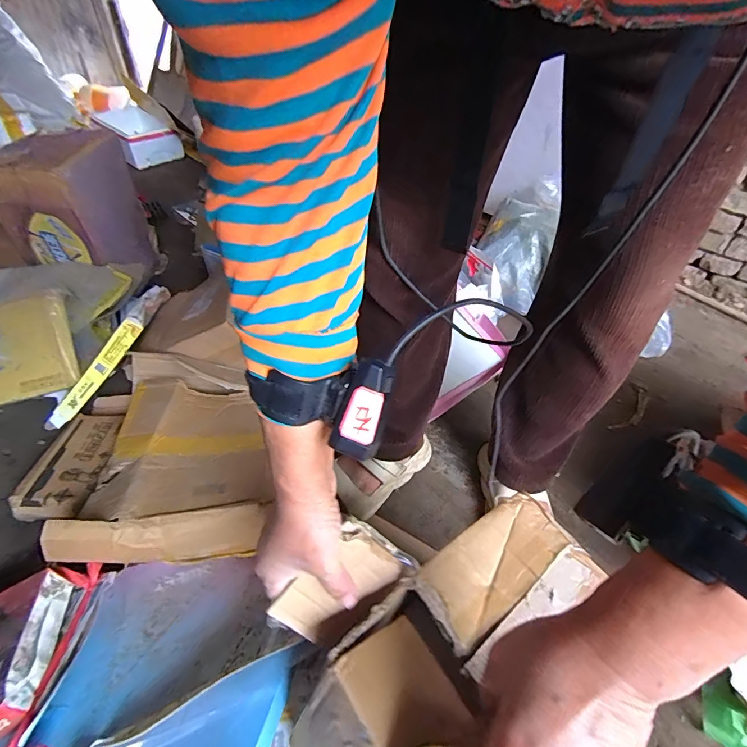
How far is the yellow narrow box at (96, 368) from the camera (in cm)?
72.5
